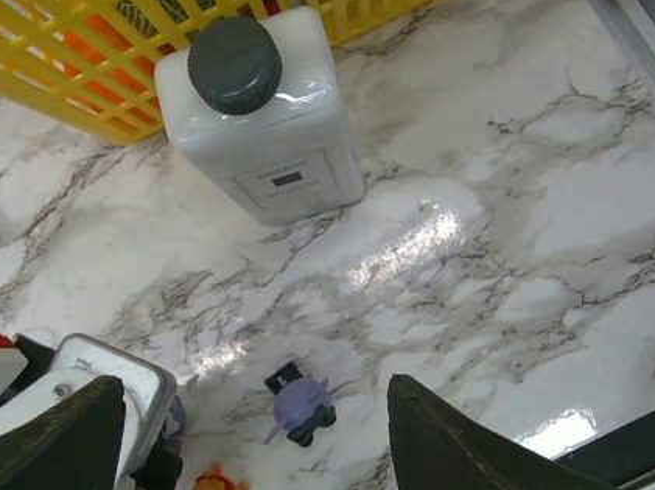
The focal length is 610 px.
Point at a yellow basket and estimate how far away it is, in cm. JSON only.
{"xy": [58, 24], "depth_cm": 26.4}
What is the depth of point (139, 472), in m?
0.259
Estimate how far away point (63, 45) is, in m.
0.282
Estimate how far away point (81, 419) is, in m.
0.118
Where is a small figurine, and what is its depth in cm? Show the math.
Pixel: (302, 402)
Endpoints: (274, 404), (332, 404)
Apparent size = 332 - 274 = 58 px
Actual size ≈ 3.5 cm
Distance from the camera = focal length × actual size / apparent size = 610 × 3.5 / 58 = 36.8 cm
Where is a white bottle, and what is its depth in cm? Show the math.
Pixel: (251, 101)
Endpoints: (172, 141), (341, 99)
Apparent size = √((341 - 172)² + (141 - 99)²) = 174 px
Actual size ≈ 7.2 cm
Distance from the camera = focal length × actual size / apparent size = 610 × 7.2 / 174 = 25.2 cm
